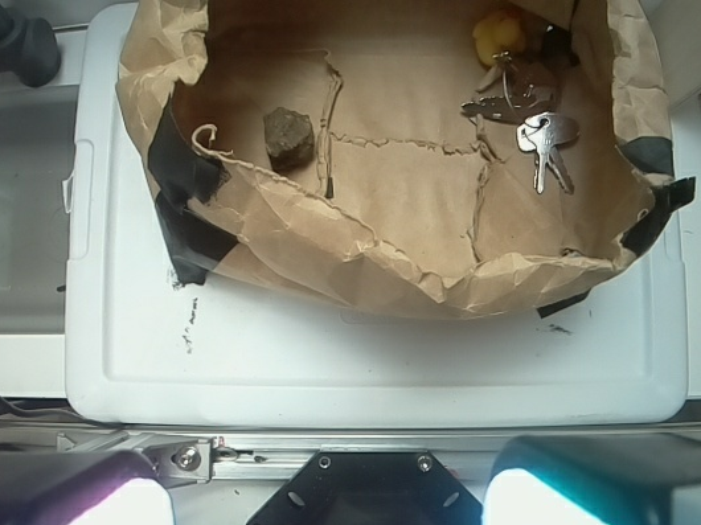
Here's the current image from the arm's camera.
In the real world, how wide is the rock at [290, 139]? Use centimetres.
3 cm
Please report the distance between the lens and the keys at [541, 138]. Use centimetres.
28 cm
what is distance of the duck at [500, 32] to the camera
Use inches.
10 in
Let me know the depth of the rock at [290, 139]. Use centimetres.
26 cm
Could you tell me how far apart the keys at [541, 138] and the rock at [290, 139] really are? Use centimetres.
17 cm
